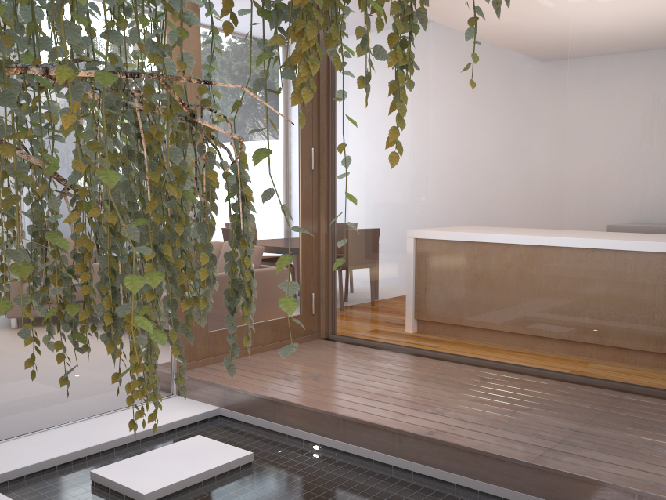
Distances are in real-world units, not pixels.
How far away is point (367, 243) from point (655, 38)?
2.24 m

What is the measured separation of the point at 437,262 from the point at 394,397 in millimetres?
1073

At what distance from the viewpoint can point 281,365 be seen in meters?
4.12

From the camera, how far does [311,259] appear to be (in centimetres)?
474

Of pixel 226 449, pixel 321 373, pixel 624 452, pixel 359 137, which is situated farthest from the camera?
pixel 359 137

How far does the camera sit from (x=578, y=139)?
11.1ft

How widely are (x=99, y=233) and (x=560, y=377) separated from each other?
8.87ft

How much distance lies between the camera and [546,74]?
351 centimetres

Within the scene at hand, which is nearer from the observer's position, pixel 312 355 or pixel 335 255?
pixel 312 355

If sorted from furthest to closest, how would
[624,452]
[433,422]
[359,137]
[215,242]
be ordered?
1. [359,137]
2. [215,242]
3. [433,422]
4. [624,452]

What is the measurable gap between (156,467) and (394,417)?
1.01m

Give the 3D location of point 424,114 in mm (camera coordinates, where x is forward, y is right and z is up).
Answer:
(4129, 545, 846)

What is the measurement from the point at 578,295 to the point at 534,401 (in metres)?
0.67

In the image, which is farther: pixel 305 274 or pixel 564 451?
pixel 305 274

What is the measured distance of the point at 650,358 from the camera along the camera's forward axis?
124 inches

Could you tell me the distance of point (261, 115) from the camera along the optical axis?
4392 millimetres

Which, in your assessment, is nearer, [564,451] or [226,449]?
[564,451]

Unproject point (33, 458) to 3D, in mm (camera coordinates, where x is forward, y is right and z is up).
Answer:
(3270, -1256, -917)

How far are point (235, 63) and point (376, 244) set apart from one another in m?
1.39

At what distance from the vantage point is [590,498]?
88.5 inches

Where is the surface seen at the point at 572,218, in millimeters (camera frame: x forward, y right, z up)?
(3430, 1282, 180)

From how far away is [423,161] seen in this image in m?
4.15

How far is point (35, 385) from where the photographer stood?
359cm
